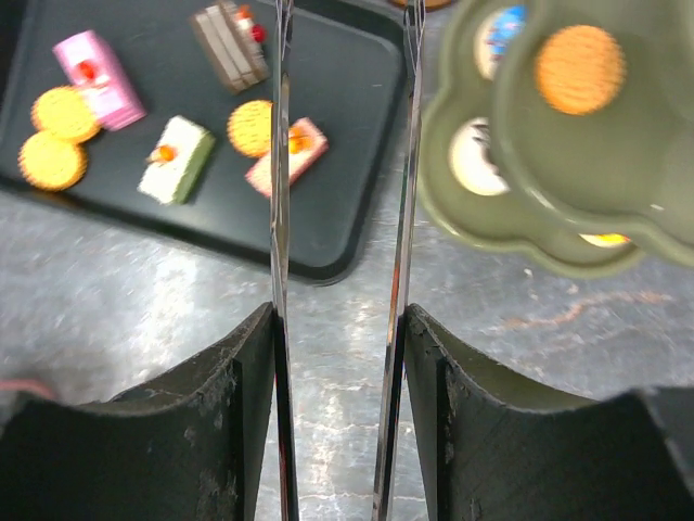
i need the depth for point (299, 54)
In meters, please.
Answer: 0.373
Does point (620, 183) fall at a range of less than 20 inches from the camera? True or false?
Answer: true
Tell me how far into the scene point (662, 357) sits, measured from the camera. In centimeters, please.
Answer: 41.4
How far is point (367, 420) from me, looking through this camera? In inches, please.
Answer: 15.7
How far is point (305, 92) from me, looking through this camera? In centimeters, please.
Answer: 37.5
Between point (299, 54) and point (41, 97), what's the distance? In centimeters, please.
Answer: 21.5
